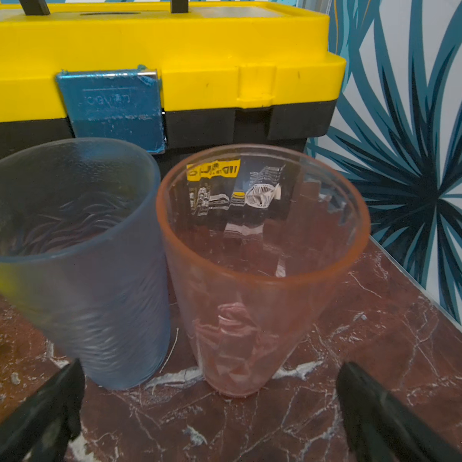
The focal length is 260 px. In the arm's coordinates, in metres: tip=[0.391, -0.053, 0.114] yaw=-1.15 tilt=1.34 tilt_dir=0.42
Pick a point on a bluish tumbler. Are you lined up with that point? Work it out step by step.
Bluish tumbler: pixel (49, 222)
Spot straight below the gripper: (206, 448)
Gap right in the picture ≈ -0.090 m
Gap up in the picture ≈ 0.080 m
Picture right, in the arm's axes = (cos(yaw), sin(yaw)) = (cos(-1.15), sin(-1.15)) = (0.408, -0.913)
Picture up, in the arm's axes = (-sin(yaw), cos(yaw)) = (0.913, 0.408)
Move = gap right × picture right + gap up × picture up = -0.090 × (0.408, -0.913) + 0.080 × (0.913, 0.408) = (0.036, 0.115) m
Goal = tip + move = (0.391, -0.053) + (0.036, 0.115) = (0.427, 0.062) m
Length of the move = √(0.036² + 0.115²) = 0.121 m
Lined up (within 0.02 m)? 0.121 ≥ 0.02, so no
